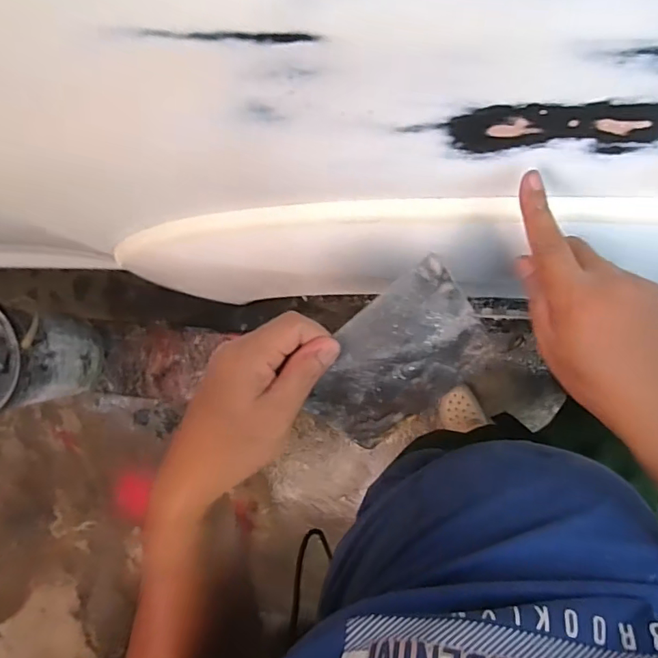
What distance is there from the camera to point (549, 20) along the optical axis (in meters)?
0.235

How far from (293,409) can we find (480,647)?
6.77 inches

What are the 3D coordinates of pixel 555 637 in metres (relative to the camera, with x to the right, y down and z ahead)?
(0.125, 0.171, 0.252)

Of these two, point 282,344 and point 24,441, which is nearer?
point 282,344

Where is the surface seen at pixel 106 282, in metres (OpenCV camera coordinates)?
(-0.697, -0.141, 1.743)

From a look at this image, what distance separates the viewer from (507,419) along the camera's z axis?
0.632 metres

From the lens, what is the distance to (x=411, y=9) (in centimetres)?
24.1

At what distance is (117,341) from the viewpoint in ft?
4.102

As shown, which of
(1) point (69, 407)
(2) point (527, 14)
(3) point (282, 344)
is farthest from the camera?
(1) point (69, 407)

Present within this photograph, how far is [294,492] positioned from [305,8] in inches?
57.56

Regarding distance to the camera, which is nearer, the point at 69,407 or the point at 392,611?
the point at 392,611

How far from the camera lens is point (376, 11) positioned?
24.4 centimetres

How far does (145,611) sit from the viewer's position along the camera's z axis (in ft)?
1.153

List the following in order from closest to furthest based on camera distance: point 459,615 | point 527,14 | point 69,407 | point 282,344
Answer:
point 527,14
point 459,615
point 282,344
point 69,407

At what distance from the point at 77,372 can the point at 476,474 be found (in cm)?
103.9

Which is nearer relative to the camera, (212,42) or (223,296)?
(212,42)

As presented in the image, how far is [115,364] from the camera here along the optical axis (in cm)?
126.1

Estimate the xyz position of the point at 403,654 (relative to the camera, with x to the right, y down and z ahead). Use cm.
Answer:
(3.9, 16.9, 24.7)

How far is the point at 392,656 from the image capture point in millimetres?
248

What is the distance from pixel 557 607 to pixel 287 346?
8.84 inches

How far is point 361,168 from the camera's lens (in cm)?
36.5

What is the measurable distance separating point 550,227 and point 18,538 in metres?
2.204

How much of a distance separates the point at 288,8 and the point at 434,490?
34.2 centimetres
